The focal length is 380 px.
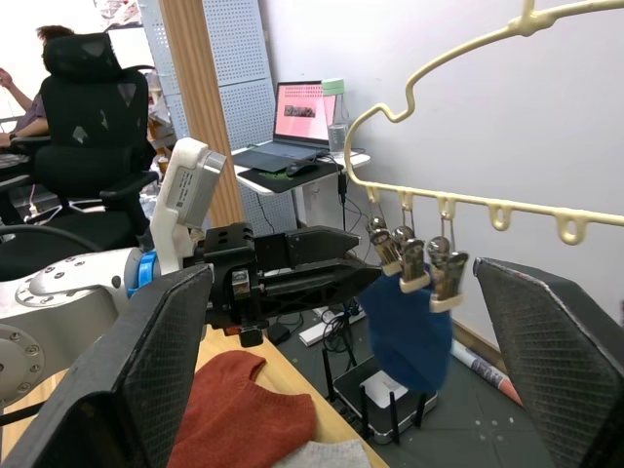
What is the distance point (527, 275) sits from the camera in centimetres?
8.3

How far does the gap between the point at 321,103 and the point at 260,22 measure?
0.56 metres

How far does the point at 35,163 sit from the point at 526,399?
1689 millimetres

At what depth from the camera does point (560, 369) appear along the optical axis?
7.1cm

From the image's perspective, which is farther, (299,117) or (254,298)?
(299,117)

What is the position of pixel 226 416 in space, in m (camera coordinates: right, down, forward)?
(-0.087, 0.185, 0.379)

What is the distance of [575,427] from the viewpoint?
67mm

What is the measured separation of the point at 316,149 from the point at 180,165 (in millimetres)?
1121

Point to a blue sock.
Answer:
(409, 331)

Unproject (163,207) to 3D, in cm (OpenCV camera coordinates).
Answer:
(-7.7, -1.3, 19.6)

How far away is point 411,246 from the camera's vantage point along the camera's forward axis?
0.21 m

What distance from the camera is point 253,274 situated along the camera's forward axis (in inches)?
8.21

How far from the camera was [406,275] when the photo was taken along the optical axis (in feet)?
0.71

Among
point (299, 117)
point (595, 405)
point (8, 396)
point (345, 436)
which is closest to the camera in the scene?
point (595, 405)

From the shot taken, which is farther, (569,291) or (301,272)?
(301,272)

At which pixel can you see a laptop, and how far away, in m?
(301, 112), 1.341 m

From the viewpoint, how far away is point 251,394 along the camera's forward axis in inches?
15.54

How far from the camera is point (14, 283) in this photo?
21.5cm

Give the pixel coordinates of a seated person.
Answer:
(55, 32)

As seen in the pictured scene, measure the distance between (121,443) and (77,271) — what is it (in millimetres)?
185
